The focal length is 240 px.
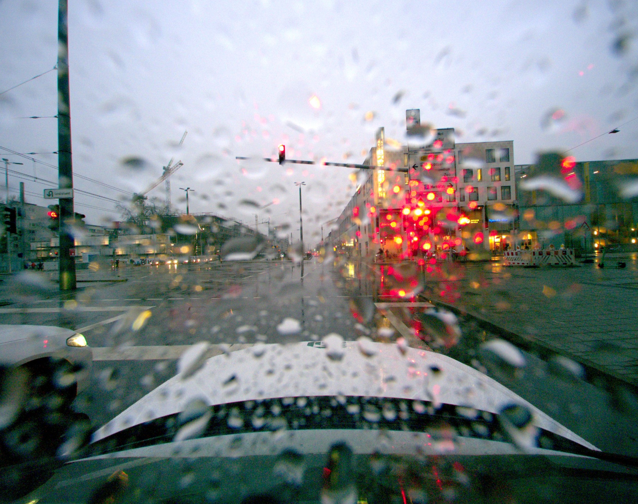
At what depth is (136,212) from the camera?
74.8m

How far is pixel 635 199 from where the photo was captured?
46636 mm

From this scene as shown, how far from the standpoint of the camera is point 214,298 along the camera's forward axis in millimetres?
7972

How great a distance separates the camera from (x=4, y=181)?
29.5 feet

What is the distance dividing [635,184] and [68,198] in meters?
81.1

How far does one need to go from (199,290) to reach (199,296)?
1313 mm

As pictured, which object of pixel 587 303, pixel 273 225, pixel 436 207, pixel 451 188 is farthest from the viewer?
pixel 436 207

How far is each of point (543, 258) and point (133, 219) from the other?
9372 cm

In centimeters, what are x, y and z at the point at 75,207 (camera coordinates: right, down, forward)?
(-1057, -183, 1018)

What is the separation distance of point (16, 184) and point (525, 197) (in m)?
65.1

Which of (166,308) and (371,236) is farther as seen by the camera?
(371,236)

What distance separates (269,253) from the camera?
48.1 metres

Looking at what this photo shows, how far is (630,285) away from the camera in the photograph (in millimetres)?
7257

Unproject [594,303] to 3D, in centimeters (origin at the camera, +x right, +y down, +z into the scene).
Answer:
(632, 123, 558)

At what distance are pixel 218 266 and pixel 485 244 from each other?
49.0m

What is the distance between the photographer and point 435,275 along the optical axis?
12.9 m

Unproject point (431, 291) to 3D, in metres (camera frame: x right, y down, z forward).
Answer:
(3.88, 1.43, 8.54)

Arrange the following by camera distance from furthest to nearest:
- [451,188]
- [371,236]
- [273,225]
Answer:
[371,236], [273,225], [451,188]

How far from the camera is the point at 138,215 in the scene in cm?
7382

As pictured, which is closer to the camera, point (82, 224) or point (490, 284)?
point (490, 284)

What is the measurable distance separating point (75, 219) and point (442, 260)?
2788 centimetres

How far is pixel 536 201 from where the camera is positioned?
153ft

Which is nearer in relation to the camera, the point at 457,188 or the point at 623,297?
the point at 623,297
